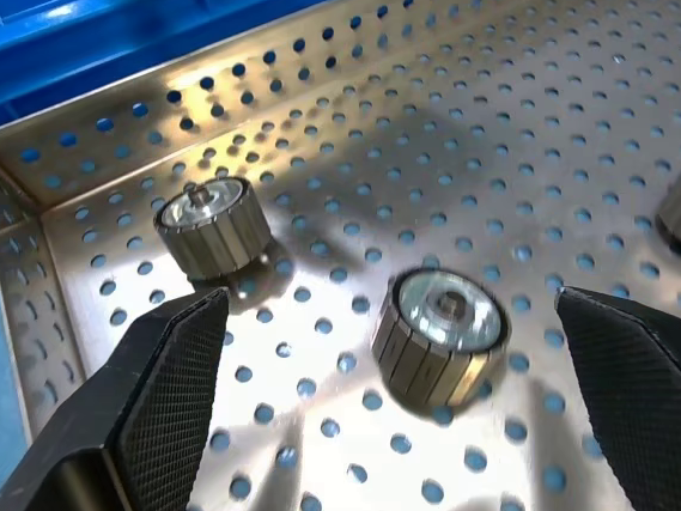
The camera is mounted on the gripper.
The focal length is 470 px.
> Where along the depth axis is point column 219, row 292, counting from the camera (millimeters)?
101 millimeters
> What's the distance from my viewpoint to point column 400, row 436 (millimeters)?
133 millimeters
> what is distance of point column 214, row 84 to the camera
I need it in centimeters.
19.7 centimeters
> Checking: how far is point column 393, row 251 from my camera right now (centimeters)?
17.0 centimeters
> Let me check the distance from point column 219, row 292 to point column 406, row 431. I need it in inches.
2.7 inches
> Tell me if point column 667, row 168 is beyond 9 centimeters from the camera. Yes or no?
yes
